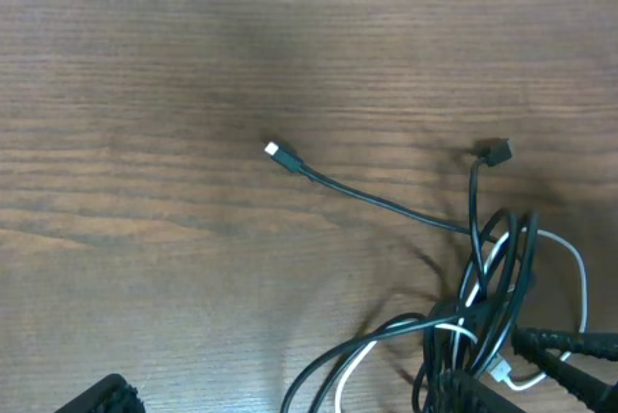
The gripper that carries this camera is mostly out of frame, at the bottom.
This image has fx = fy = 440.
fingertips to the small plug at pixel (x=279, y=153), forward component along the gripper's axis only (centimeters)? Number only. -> 24
